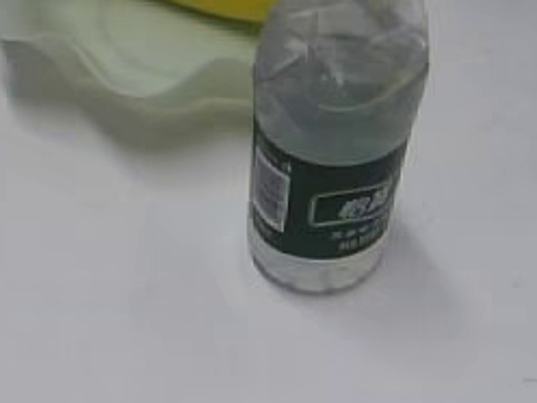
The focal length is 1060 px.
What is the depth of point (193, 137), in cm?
48.2
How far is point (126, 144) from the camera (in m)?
0.476
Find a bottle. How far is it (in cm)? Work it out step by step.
Position in the image: (343, 40)
Edges: (257, 50), (421, 91)
Span in the image = √((421 - 257)² + (91 - 50)²) = 169 px
Real span ≈ 5.7 cm
Depth = focal length · real span / span in the image = 1060 · 5.7 / 169 = 35.8 cm
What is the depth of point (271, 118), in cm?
36.6
